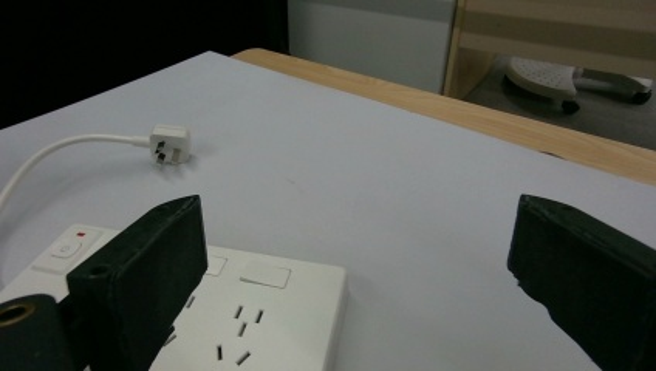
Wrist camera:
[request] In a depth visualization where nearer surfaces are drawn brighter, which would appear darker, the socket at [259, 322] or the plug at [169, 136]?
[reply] the plug
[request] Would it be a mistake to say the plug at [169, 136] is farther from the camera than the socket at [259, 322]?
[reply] no
